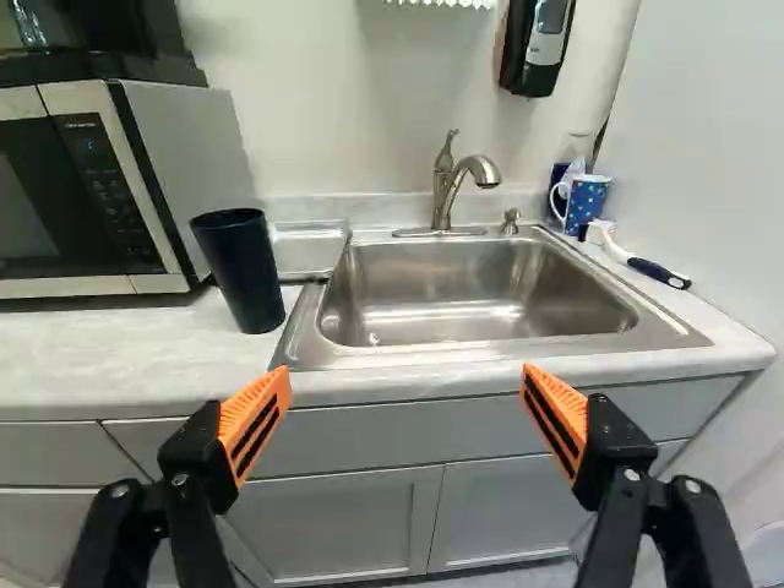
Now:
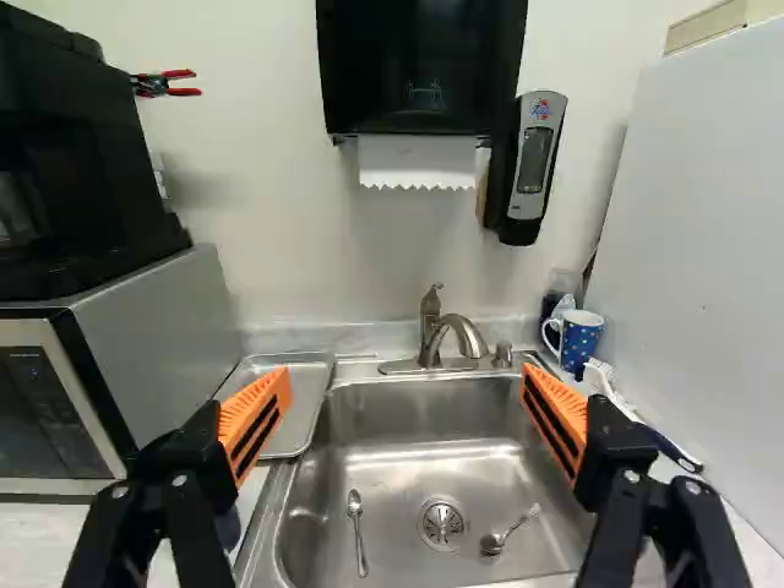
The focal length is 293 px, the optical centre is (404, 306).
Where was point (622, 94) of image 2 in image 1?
out of view
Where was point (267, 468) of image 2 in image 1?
[300, 286]
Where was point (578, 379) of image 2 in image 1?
[581, 239]
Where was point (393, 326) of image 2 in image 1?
[406, 198]
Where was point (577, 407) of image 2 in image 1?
on the gripper
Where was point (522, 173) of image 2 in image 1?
[542, 12]
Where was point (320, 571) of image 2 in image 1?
hidden
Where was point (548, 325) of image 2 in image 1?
[556, 190]
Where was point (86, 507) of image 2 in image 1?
[141, 309]
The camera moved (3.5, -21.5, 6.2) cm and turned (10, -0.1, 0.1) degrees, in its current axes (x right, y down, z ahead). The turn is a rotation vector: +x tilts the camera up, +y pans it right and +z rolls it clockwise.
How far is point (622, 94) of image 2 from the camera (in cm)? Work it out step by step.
Same point in image 1: out of view, so can't triangulate
Depth by eye ≈ 62.6 cm
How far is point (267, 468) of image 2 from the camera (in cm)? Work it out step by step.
Same point in image 1: (300, 286)
Lens distortion: small
Without the rotation = (300, 286) rotated by (-10, 0.1, -0.1) degrees = (300, 337)
Shift in y = 337 - 468 = -131 px
Pixels from centre = 337 - 306 = 31 px
Depth = (focal length · move down - pixels from centre · move ahead) / shift = (293 · (-21.5) - 31 · 6.2) / (-131) = (-6299.5 - 192.2) / (-131) = -6491.7 / (-131) = 49.6 cm
